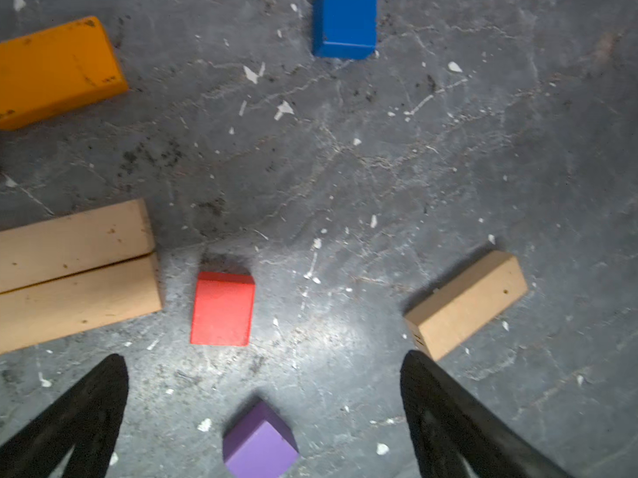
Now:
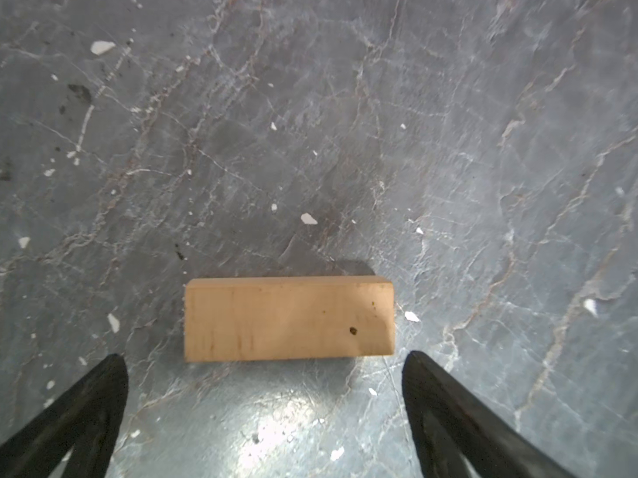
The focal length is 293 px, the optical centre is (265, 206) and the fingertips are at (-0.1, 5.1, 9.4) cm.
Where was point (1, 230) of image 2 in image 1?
[349, 126]
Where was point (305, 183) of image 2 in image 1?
[501, 219]
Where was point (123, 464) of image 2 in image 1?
[333, 301]
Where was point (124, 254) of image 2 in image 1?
[400, 188]
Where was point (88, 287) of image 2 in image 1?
[373, 192]
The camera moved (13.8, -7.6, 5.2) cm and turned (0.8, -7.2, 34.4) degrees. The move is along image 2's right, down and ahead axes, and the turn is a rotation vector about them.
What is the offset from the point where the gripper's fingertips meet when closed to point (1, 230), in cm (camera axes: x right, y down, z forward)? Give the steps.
Match in image 1: (349, 126)
Lens distortion: small
Without the rotation = (349, 126) rotated by (-0.8, 7.2, -34.4) degrees = (326, 82)
Disparity in x = 326 - 1 = 325 px
Pixels from centre = 326 - 265 = 61 px
Depth = (focal length × move right - pixels from centre × move ahead) / disparity = (293 × 13.8 - 61 × 5.2) / 325 = (4043.4 - 317.2) / 325 = 3726.2 / 325 = 11.5 cm
Right of the camera = (x - centre x) × depth / focal length = (1 - 265) × 11.5 / 293 = -10.4 cm
Down from the camera = (y - centre y) × depth / focal length = (230 - 206) × 11.5 / 293 = 0.9 cm
Offset = (right, down, depth) - fingertips = (-10.4, 0.9, 11.5) - (-0.1, 5.1, 9.4) = (-10.3, -4.2, 2.1) cm
Would closing now pinch that exact spot? no
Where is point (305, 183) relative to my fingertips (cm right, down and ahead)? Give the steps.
Match in image 1: (501, 219)
Lens distortion: small
Without the rotation = (501, 219) rotated by (-0.8, 7.2, -34.4) degrees = (528, 62)
Disparity in x = 528 - 305 = 223 px
Pixels from centre = 528 - 265 = 263 px
Depth = (focal length × move right - pixels from centre × move ahead) / disparity = (293 × 13.8 - 263 × 5.2) / 223 = (4043.4 - 1367.6) / 223 = 2675.8 / 223 = 12.0 cm
Right of the camera = (x - centre x) × depth / focal length = (305 - 265) × 12.0 / 293 = 1.6 cm
Down from the camera = (y - centre y) × depth / focal length = (183 - 206) × 12.0 / 293 = -0.9 cm
Offset = (right, down, depth) - fingertips = (1.6, -0.9, 12.0) - (-0.1, 5.1, 9.4) = (1.7, -6.0, 2.6) cm
Would closing now pinch that exact spot? no
